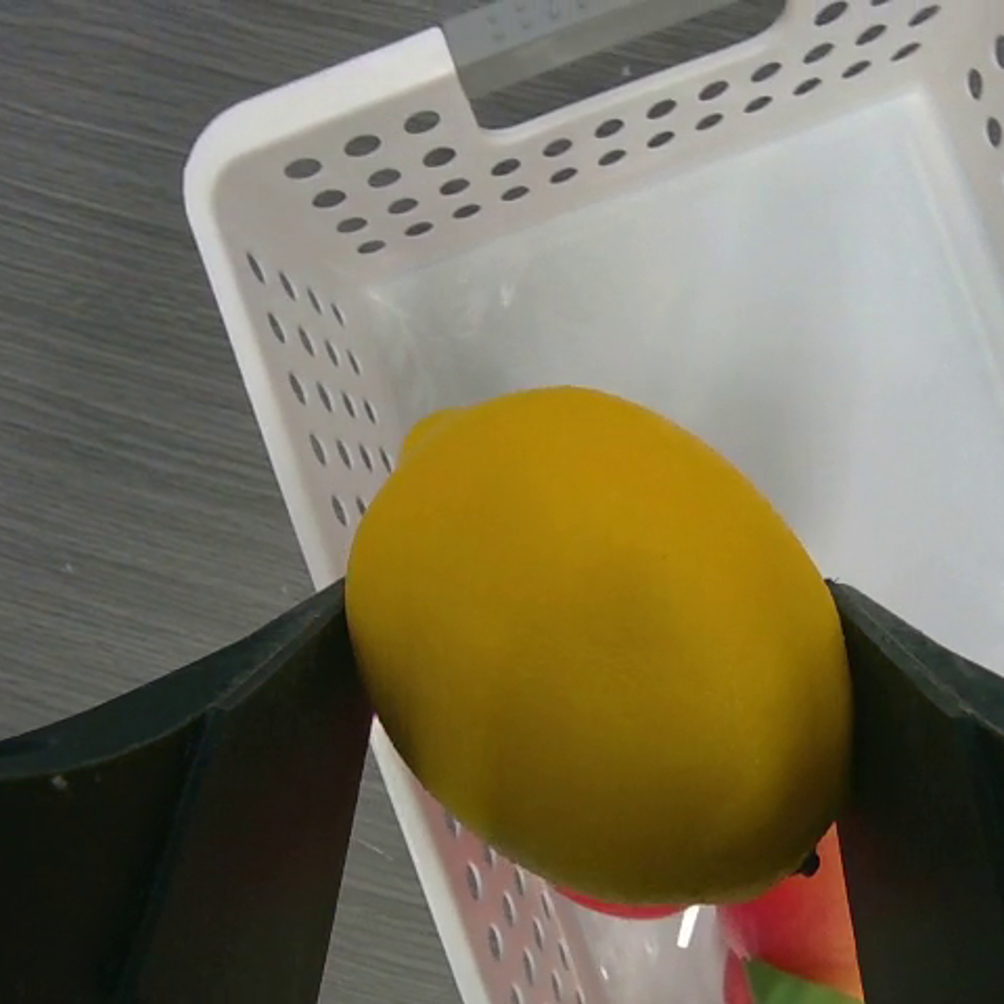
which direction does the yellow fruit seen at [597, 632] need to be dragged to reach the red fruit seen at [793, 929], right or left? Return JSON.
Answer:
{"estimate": "right"}
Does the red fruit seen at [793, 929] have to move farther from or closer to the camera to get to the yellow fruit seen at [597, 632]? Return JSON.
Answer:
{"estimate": "closer"}
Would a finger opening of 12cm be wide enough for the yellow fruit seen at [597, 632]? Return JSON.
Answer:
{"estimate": true}
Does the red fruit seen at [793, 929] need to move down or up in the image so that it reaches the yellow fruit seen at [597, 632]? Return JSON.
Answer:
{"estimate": "up"}
